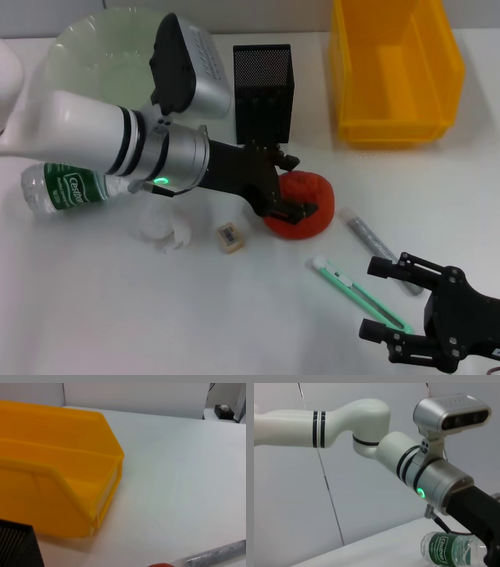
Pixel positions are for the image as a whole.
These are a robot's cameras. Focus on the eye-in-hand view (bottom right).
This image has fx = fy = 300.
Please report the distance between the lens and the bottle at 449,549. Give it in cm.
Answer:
51.0 centimetres.
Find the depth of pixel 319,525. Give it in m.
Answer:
0.902 metres.
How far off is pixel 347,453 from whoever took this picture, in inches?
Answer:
36.6 inches.
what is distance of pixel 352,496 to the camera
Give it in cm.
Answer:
93.2 centimetres.
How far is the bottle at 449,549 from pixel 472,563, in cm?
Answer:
4.6 centimetres.
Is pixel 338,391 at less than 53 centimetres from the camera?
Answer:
No.
